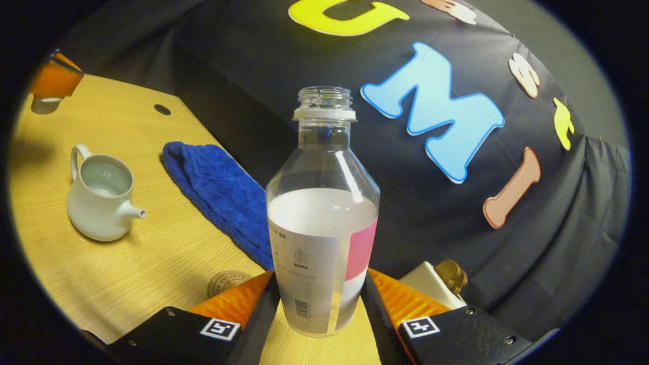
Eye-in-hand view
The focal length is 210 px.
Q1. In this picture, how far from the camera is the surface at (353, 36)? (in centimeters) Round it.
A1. Depth: 44 cm.

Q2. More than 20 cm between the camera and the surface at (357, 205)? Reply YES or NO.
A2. NO

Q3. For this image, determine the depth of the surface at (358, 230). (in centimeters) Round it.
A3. I'd estimate 9 cm.

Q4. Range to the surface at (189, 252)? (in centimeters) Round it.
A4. Estimated at 22 cm.

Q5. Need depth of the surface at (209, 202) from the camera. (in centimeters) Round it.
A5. That's 31 cm.

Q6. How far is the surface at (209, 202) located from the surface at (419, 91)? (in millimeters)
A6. roughly 547 mm

